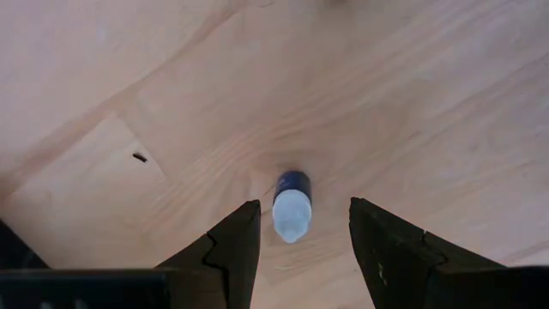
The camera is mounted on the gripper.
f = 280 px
How much distance separates the camera from the tiny food coloring bottle at column 292, row 204? Use a full sentence.
The distance between the camera and the tiny food coloring bottle at column 292, row 204 comes out to 125 mm.
